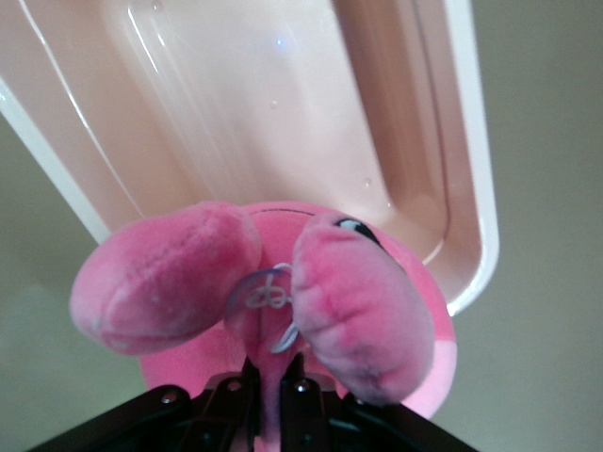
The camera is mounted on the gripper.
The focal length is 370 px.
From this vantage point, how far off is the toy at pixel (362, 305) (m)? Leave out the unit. 0.102
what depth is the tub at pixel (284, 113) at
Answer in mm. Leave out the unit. 328
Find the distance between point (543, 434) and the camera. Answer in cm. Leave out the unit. 57.8
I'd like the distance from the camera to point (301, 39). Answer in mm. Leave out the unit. 302
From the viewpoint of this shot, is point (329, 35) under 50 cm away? yep
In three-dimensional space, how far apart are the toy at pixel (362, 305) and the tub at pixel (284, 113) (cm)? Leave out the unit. 26.0
